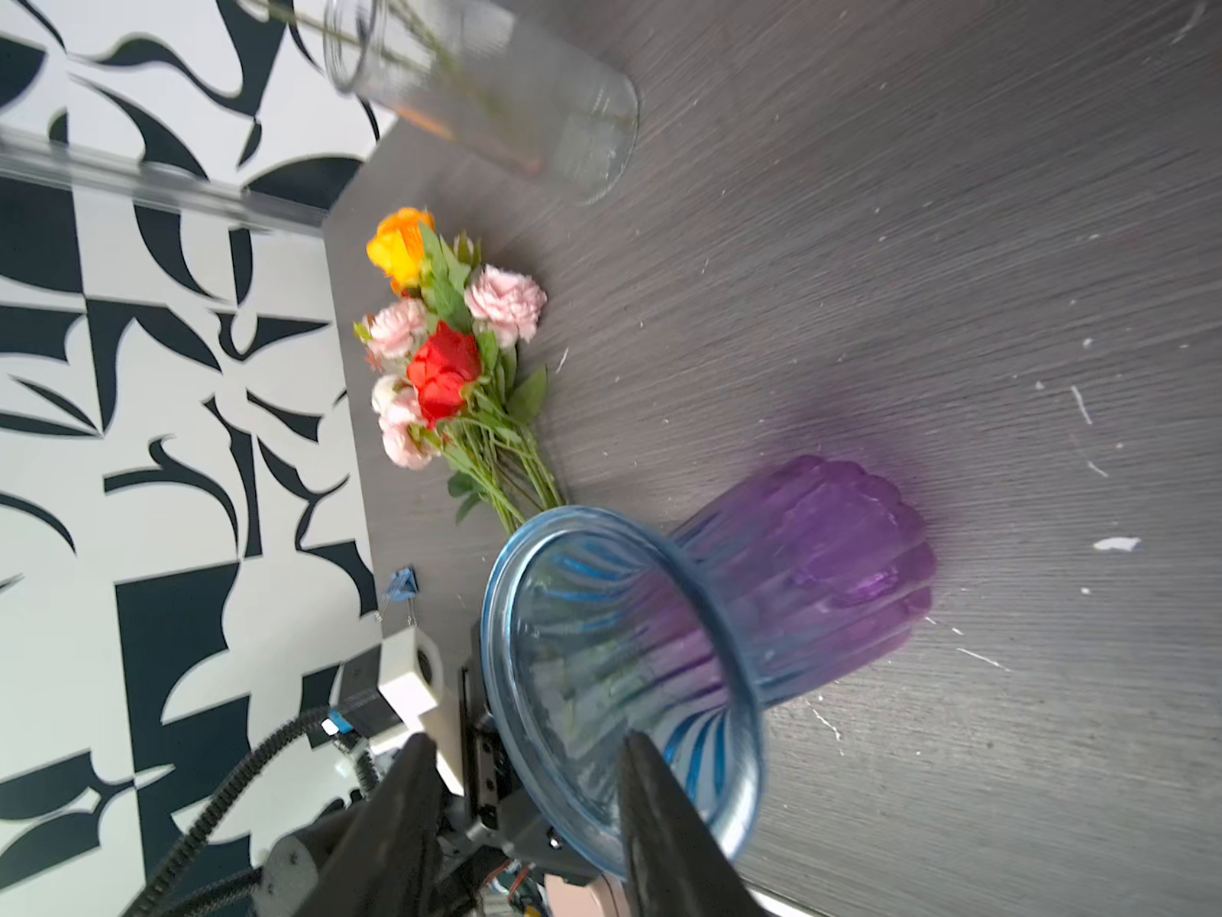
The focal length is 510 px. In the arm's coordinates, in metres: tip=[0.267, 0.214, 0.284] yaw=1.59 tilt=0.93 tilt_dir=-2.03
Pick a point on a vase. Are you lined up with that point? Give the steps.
Vase: at (458, 65)
Where the gripper would land if lowered straight down: (922, 533)
Gap right in the image ≈ -0.196 m
Gap up in the image ≈ 0.243 m
Image right, in the arm's axes = (cos(yaw), sin(yaw)) = (cos(1.59), sin(1.59)) = (-0.019, 1.000)
Image up, in the arm's axes = (-sin(yaw), cos(yaw)) = (-1.000, -0.019)
Move = gap right * image right + gap up * image up = -0.196 * (-0.019, 1.000) + 0.243 * (-1.000, -0.019) = (-0.239, -0.201) m
Goal = tip + move = (0.267, 0.214) + (-0.239, -0.201) = (0.028, 0.013) m
Distance to move = sqrt((-0.239)^2 + (-0.201)^2) = 0.312 m
Lined up (within 0.02 m)? 0.312 >= 0.02, so no
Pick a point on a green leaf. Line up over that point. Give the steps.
Green leaf: at (525, 406)
Where the gripper would land if lowered straight down: (922, 533)
Gap right in the image ≈ -0.300 m
Gap up in the image ≈ 0.064 m
Image right, in the arm's axes = (cos(yaw), sin(yaw)) = (cos(1.59), sin(1.59)) = (-0.019, 1.000)
Image up, in the arm's axes = (-sin(yaw), cos(yaw)) = (-1.000, -0.019)
Move = gap right * image right + gap up * image up = -0.300 * (-0.019, 1.000) + 0.064 * (-1.000, -0.019) = (-0.058, -0.301) m
Goal = tip + move = (0.267, 0.214) + (-0.058, -0.301) = (0.209, -0.087) m
Distance to move = sqrt((-0.058)^2 + (-0.301)^2) = 0.307 m
Lined up before moving (within 0.02 m)? 0.307 >= 0.02, so no
